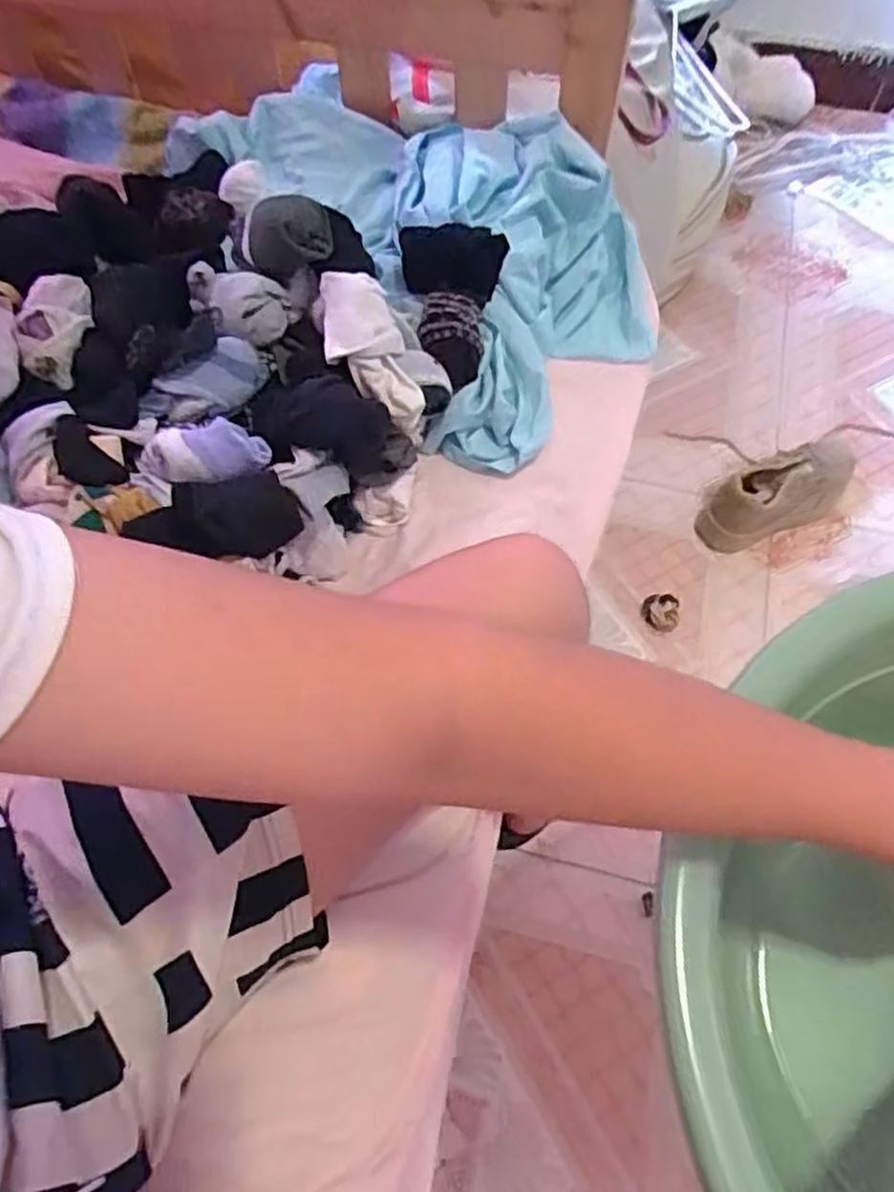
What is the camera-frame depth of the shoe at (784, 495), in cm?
112.5
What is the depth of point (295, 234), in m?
0.665
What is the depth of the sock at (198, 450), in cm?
60.8
